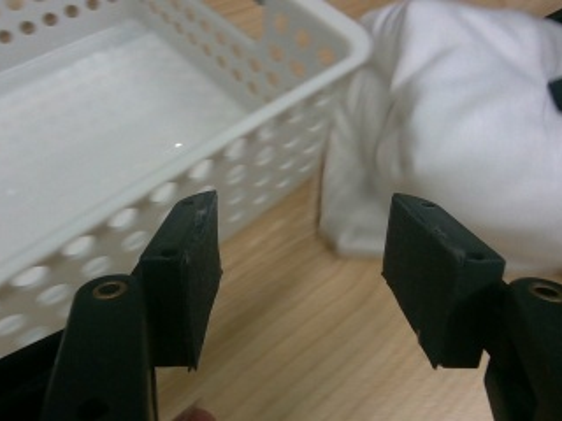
### Distance of the surface at (x=227, y=404) from the lens?
The surface at (x=227, y=404) sits about 156 millimetres away.

### Determine whether the surface at (x=339, y=85) or the surface at (x=353, y=269) is closer to the camera.
That's the surface at (x=339, y=85).

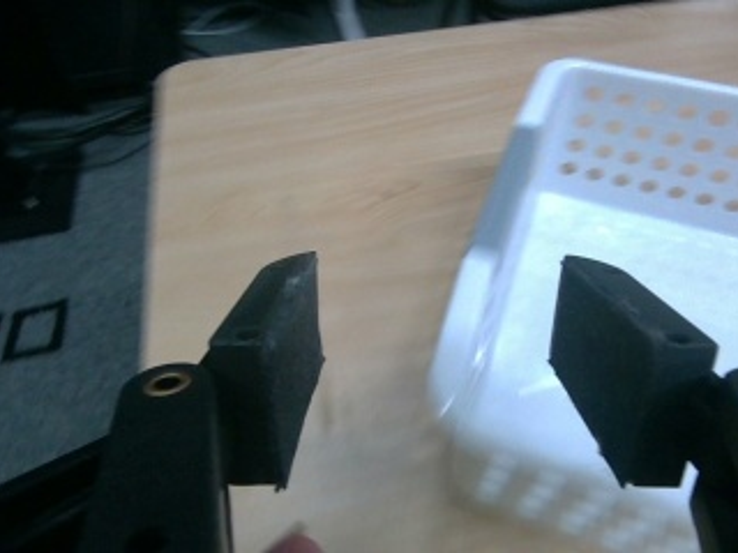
### Distance of the surface at (x=736, y=226) from the lens?
The surface at (x=736, y=226) sits about 273 millimetres away.

### Determine whether the surface at (x=725, y=74) or the surface at (x=157, y=275) is closer to the camera.
That's the surface at (x=157, y=275).

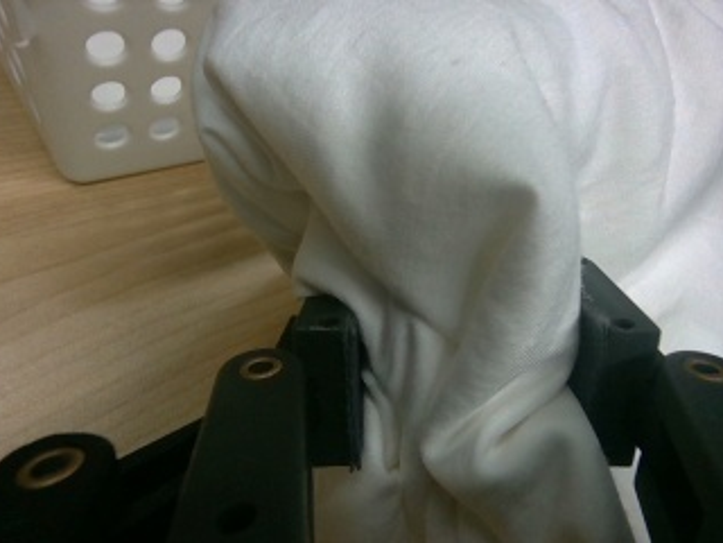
### Distance of the surface at (x=480, y=73) from the lens?
The surface at (x=480, y=73) sits about 75 millimetres away.

### Determine whether the surface at (x=73, y=329) or the surface at (x=437, y=256) is closer to the camera.
That's the surface at (x=437, y=256).

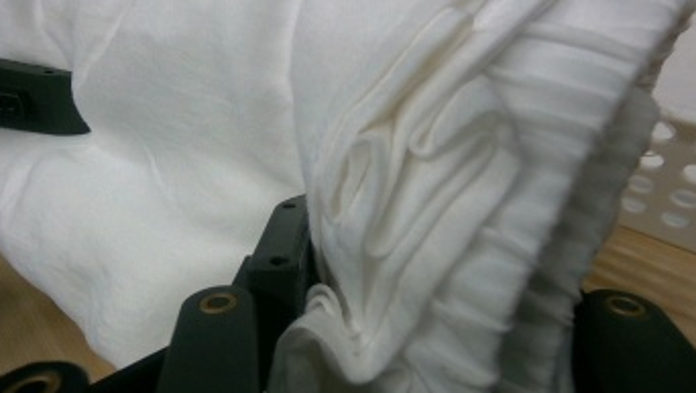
### Distance of the surface at (x=638, y=216) from the lens?
The surface at (x=638, y=216) sits about 183 millimetres away.

### Determine whether the surface at (x=202, y=21) or the surface at (x=642, y=53) is closer to the camera.
That's the surface at (x=642, y=53).

